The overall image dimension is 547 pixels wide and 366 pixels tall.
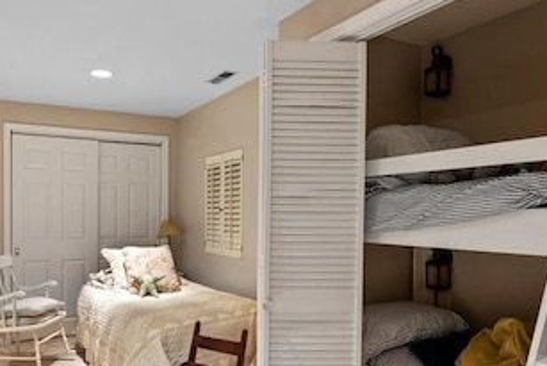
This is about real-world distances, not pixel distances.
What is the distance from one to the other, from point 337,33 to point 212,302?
2090 mm

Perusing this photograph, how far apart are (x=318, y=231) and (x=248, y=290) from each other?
6.11 ft

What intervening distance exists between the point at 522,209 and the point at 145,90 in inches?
129

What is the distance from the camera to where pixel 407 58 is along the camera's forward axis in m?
3.28

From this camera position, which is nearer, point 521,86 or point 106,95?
point 521,86

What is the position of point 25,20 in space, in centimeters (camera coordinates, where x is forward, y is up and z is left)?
(269, 94, 144)

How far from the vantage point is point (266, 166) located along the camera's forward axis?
2.28 metres

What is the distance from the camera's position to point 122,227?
5.01m

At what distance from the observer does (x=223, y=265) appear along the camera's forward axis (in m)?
4.36

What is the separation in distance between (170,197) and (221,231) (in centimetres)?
119

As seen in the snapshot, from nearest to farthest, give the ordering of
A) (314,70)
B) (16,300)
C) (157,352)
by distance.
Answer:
(314,70)
(157,352)
(16,300)

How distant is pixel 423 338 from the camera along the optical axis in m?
2.64

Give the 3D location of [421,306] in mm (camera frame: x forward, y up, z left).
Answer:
(2855, -725, -847)

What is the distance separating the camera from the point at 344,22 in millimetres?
2344

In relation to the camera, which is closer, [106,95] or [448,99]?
[448,99]

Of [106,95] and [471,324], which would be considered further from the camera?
[106,95]

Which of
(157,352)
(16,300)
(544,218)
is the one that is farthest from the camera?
(16,300)

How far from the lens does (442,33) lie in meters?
3.17

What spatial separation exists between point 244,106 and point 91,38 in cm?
148

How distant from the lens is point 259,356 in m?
2.25

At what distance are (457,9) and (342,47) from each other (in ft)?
2.83

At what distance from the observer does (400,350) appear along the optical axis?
2554mm

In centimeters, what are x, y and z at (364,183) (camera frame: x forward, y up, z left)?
(234, -1, -42)
